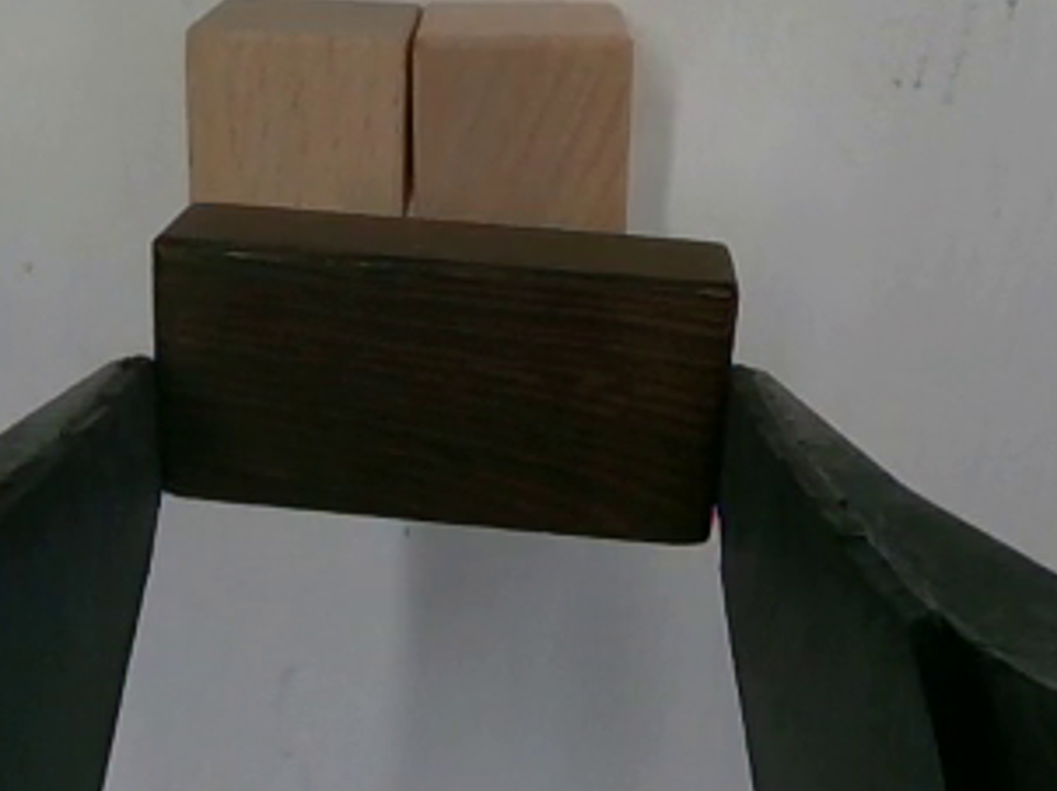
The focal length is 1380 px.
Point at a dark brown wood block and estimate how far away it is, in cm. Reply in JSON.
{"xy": [383, 369], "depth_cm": 14.1}
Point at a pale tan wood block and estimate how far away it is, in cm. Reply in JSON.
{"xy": [516, 82], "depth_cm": 18.8}
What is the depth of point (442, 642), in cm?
25.2
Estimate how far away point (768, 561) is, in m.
0.117
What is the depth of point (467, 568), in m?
0.247
